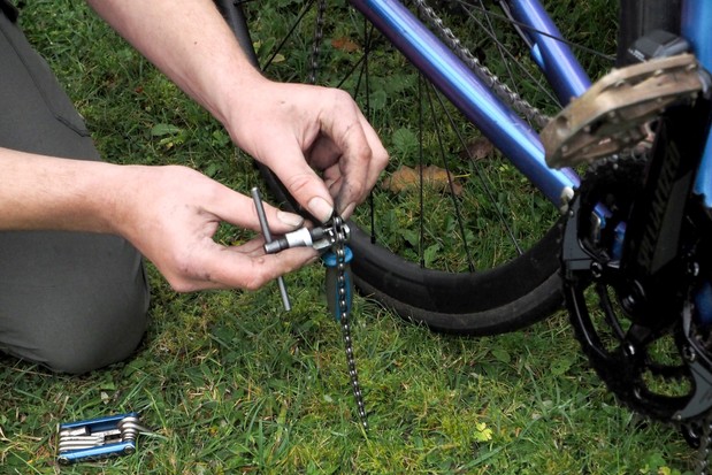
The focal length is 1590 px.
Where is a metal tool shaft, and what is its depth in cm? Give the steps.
Pixel: (268, 240)
Opposite edges: (253, 188), (288, 311)
Span in pixels = sqrt((288 - 253)^2 + (311 - 188)^2) = 128 px
Actual span: about 9.5 cm
Distance = focal length * actual span / span in pixels = 1590 * 9.5 / 128 = 118.0 cm
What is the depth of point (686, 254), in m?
1.139
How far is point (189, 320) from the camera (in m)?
1.551
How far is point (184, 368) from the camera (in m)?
1.510
